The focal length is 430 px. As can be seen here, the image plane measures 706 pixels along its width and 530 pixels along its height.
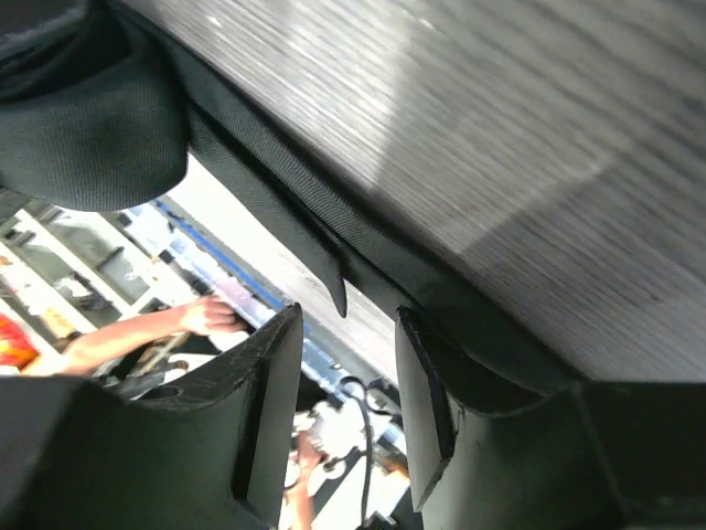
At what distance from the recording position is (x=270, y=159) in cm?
11.9

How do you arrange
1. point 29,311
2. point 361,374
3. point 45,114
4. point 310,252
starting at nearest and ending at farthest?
point 45,114
point 310,252
point 361,374
point 29,311

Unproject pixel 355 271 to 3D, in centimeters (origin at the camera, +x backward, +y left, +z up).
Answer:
(-14.6, 0.0, -0.2)

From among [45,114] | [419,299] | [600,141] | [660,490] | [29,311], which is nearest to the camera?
[660,490]

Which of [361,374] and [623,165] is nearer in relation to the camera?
[623,165]

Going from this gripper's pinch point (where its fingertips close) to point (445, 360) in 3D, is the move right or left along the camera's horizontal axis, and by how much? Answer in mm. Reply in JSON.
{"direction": "right", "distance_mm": 23}

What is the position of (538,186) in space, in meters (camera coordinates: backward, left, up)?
(-0.066, -0.028, 0.012)

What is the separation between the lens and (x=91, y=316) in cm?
330.5

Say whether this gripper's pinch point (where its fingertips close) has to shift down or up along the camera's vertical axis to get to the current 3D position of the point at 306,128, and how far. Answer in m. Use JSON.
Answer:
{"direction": "up", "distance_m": 0.049}

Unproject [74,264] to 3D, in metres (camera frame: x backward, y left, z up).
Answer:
(-3.353, 2.196, 0.000)

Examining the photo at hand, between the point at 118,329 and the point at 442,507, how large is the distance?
104.0cm

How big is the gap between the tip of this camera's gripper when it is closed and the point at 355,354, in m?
0.17

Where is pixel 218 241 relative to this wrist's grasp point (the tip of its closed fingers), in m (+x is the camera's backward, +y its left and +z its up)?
(-0.181, 0.101, 0.036)

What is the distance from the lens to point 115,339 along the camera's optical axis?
37.36 inches

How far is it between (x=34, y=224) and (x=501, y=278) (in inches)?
164.42

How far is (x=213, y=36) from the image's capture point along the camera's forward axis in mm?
95

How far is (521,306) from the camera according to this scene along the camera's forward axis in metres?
0.10

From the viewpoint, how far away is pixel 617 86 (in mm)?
47

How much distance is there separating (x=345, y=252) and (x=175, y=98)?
0.215 ft

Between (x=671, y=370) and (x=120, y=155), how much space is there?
0.455 ft

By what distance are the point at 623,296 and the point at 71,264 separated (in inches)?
157.41

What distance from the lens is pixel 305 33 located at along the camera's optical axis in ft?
0.24

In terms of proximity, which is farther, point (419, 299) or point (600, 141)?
point (419, 299)

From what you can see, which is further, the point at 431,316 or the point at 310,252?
the point at 310,252

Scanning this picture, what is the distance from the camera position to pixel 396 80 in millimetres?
68

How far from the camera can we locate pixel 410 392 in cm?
10.5

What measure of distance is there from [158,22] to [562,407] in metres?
0.12
